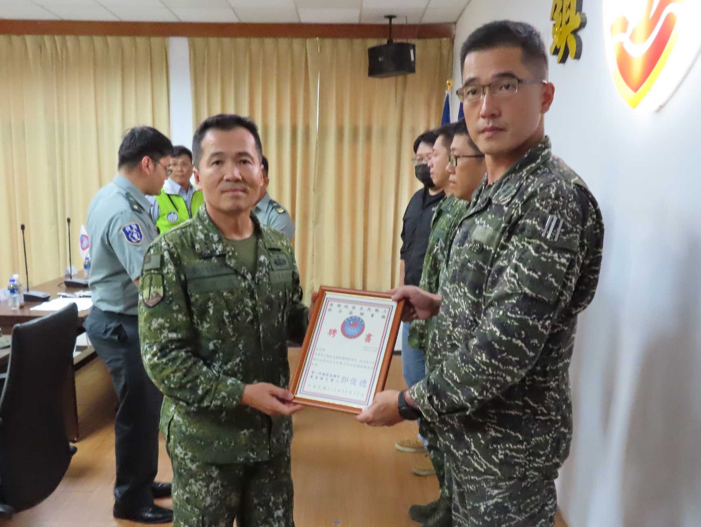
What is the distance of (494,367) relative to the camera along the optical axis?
104cm

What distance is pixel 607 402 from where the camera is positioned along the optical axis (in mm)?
1809

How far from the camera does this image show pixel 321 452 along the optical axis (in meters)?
2.94

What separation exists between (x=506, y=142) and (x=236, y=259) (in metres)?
0.69

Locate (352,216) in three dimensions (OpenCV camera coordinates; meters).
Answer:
(0.02, -0.43, 5.11)

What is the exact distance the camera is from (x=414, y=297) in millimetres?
1469

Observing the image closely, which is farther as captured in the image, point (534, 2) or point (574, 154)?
point (534, 2)

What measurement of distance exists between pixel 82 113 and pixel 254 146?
14.3 ft

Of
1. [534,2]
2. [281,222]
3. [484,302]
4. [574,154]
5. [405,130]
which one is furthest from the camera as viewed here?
[405,130]

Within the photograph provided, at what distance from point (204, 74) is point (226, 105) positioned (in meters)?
0.32

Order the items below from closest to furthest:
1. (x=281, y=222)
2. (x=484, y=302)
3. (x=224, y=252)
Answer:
1. (x=484, y=302)
2. (x=224, y=252)
3. (x=281, y=222)

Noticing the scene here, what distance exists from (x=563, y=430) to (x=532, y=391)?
4.8 inches

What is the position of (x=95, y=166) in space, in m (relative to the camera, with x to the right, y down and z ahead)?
(-2.33, -0.88, 5.11)

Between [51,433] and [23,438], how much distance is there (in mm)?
113

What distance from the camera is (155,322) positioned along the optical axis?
1302 millimetres

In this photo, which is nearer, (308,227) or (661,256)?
(661,256)

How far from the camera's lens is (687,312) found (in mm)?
1336

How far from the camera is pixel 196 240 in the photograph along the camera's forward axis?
138cm

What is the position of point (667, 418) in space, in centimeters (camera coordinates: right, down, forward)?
(81, 40, 140)

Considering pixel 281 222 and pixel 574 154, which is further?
pixel 281 222

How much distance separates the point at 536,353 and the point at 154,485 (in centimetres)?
208

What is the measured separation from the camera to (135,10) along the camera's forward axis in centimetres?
458

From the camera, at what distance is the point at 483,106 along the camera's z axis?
113cm
